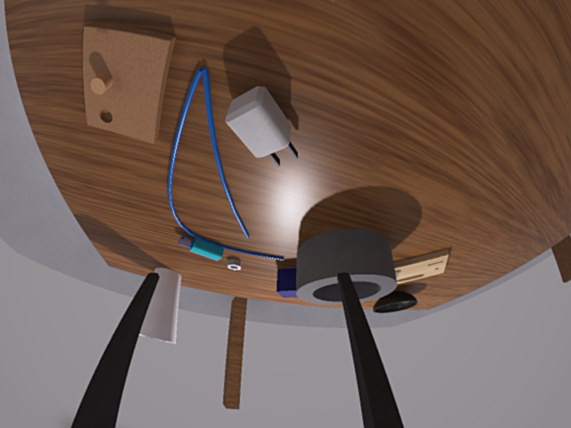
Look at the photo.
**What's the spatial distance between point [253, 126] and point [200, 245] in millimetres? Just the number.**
177

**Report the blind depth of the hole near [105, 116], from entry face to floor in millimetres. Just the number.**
4

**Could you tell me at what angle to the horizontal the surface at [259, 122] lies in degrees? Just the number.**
1

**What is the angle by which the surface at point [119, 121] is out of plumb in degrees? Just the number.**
90

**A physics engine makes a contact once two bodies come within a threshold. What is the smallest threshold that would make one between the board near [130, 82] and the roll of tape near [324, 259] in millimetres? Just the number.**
172

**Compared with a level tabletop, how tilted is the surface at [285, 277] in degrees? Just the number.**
90

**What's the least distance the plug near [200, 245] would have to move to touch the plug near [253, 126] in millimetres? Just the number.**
151

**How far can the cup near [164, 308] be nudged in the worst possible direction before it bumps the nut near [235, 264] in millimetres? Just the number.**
116

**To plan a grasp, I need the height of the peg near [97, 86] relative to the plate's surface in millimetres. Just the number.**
9

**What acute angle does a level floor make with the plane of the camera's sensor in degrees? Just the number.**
55

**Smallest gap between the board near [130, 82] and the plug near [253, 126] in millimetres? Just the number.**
41

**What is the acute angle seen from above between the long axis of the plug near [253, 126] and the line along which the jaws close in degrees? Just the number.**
61

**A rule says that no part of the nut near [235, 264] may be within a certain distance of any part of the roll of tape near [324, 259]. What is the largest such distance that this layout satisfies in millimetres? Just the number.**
72

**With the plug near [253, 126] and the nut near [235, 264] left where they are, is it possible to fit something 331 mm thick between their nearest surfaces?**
No

